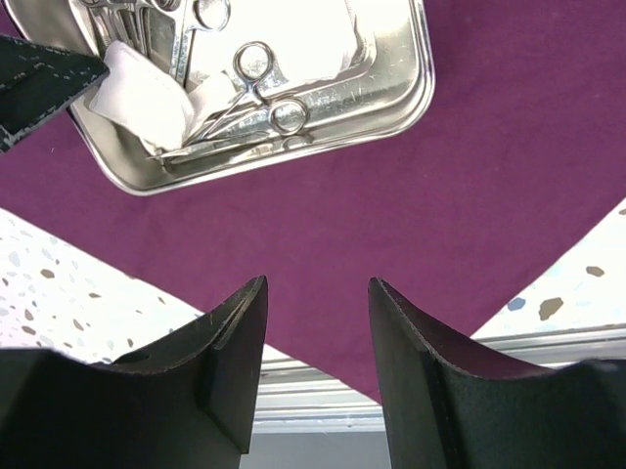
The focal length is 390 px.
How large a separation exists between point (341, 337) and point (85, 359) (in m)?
0.375

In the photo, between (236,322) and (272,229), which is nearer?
(236,322)

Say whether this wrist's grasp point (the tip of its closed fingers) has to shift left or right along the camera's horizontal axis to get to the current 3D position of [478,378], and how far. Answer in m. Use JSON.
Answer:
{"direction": "right", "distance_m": 0.021}

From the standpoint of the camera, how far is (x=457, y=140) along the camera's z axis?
254 millimetres

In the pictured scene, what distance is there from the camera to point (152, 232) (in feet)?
1.188

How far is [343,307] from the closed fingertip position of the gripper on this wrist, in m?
0.213

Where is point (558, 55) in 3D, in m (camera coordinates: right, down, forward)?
(0.135, -0.106, 0.216)

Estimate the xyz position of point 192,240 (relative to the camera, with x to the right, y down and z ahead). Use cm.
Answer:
(-11.9, 0.0, 35.7)

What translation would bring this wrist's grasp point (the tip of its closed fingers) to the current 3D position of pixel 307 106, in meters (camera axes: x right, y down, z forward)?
(-0.008, -0.111, 0.115)

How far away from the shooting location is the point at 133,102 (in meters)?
0.278

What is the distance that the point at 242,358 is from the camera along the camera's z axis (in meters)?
0.101

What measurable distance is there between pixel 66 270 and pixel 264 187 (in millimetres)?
278

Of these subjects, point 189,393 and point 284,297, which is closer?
point 189,393

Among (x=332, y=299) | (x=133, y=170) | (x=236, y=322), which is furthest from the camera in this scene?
(x=332, y=299)

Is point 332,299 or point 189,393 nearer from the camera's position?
point 189,393

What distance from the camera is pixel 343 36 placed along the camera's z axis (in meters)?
0.234

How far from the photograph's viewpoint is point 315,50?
24.1cm

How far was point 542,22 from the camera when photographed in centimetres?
21.0

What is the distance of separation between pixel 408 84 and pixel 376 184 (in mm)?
73

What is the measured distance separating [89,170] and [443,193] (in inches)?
11.92

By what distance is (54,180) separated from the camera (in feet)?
1.169

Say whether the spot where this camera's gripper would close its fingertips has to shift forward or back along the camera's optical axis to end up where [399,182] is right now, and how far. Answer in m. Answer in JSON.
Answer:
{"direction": "forward", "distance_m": 0.130}

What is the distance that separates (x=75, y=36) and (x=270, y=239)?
0.203 m

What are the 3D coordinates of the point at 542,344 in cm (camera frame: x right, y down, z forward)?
(19.3, 9.1, 33.3)

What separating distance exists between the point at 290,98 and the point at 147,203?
0.560 ft

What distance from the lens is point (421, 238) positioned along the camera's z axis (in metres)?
0.300

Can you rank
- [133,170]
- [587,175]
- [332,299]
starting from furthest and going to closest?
[332,299], [133,170], [587,175]
